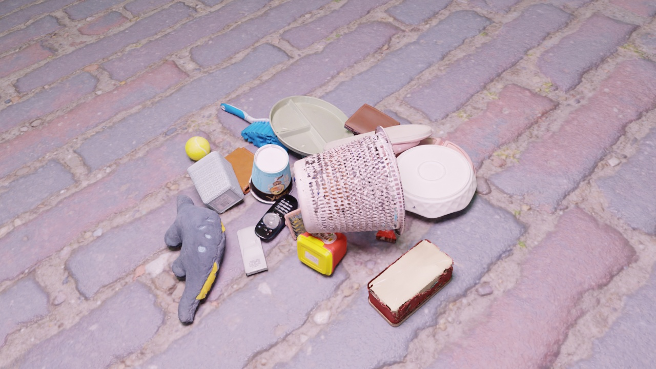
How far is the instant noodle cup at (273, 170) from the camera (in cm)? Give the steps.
Edges: (270, 143), (270, 204)
Physical size: about 14.2 cm
Size in pixels = 204 - 143 = 61 px
Focal length: about 470 px
Distance from the camera = focal length * physical size / size in pixels = 470 * 14.2 / 61 = 109.4 cm
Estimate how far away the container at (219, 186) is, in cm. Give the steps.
Edges: (204, 156), (230, 208)
Physical size: about 13.8 cm
Size in pixels = sqrt((230 - 204)^2 + (208 - 156)^2) = 58 px
Distance from the camera = focal length * physical size / size in pixels = 470 * 13.8 / 58 = 111.8 cm
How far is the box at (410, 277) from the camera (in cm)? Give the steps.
Edges: (376, 310), (444, 252)
Physical size: about 17.5 cm
Size in pixels = sqrt((444 - 376)^2 + (310 - 252)^2) = 89 px
Distance from the camera = focal length * physical size / size in pixels = 470 * 17.5 / 89 = 92.4 cm
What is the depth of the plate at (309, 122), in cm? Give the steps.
Edges: (268, 118), (348, 118)
Physical size: about 21.0 cm
Size in pixels = 348 - 268 = 80 px
Distance from the camera = focal length * physical size / size in pixels = 470 * 21.0 / 80 = 123.4 cm
